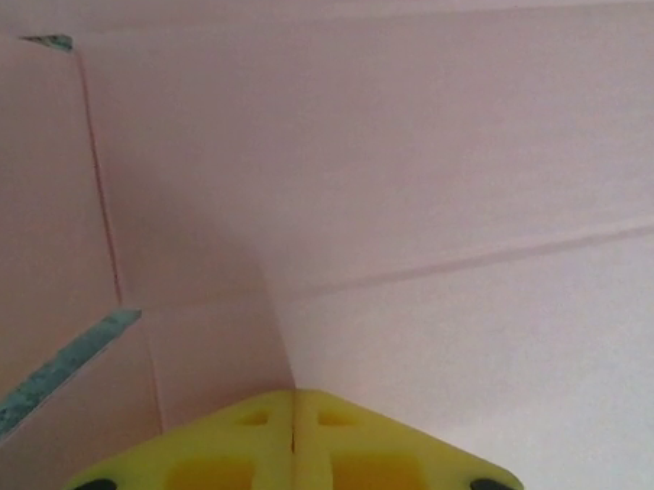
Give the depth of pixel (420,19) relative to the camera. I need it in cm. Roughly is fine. It's roughly 9 centimeters from the lens.
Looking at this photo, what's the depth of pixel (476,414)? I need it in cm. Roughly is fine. I'd say 11 centimeters.
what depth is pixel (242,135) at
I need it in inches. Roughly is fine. 3 inches, roughly.
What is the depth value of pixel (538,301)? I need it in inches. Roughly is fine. Close to 4 inches.
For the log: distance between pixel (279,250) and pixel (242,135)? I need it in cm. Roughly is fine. About 2 centimeters, straight-line.
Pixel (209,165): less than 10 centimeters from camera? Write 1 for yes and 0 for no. 1
